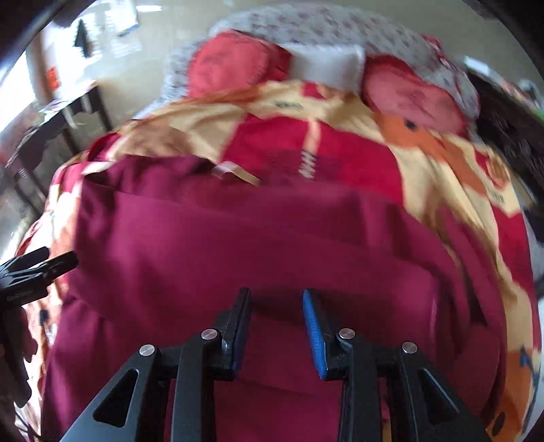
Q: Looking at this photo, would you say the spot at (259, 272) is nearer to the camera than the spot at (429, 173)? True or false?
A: true
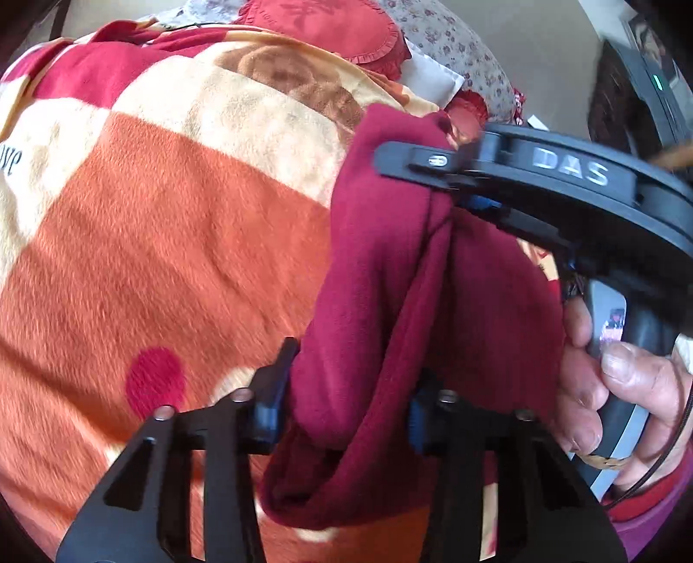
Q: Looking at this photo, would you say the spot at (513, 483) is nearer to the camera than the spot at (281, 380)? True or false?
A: true
